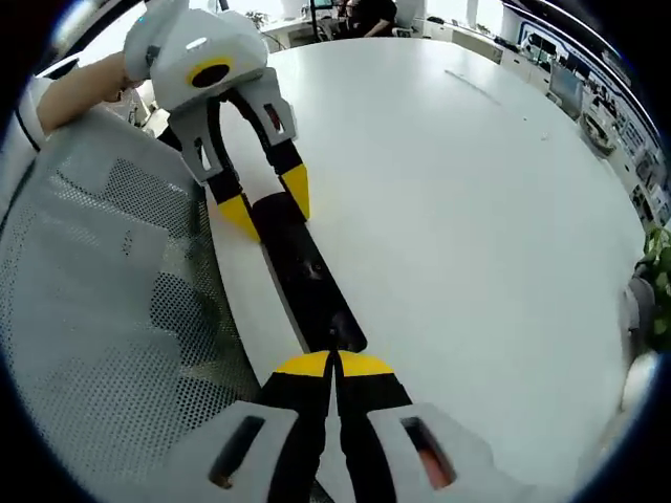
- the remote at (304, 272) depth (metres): 0.16
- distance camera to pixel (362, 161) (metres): 0.22
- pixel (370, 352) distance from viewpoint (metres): 0.14
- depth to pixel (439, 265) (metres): 0.16
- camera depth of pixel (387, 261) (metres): 0.17
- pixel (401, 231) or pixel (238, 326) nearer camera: pixel (238, 326)
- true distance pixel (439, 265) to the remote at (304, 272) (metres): 0.11
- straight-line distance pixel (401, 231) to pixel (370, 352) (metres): 0.10
